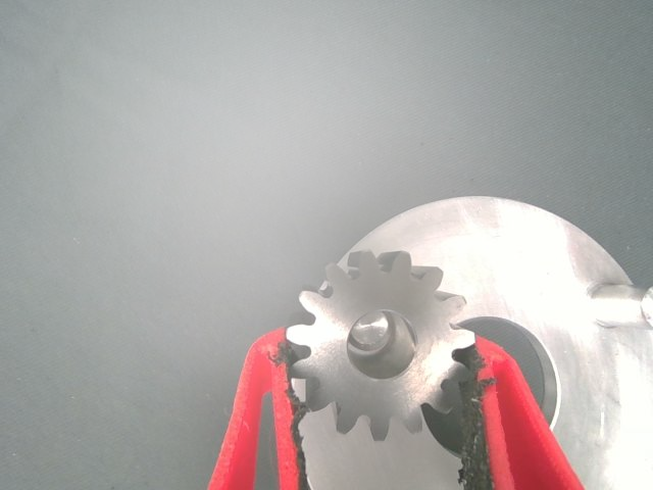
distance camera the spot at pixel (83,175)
The spot at pixel (83,175) sits about 136 mm away.
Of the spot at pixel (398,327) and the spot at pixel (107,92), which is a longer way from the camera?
It's the spot at pixel (107,92).
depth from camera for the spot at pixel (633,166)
157 mm or so.
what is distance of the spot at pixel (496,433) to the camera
Maybe 73 mm.
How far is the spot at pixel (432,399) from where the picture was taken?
85 mm from the camera.
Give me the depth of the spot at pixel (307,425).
It's about 124 mm away.
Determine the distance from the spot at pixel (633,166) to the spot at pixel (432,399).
138 mm or so.
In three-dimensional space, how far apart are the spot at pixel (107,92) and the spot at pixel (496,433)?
Roughly 158 mm.
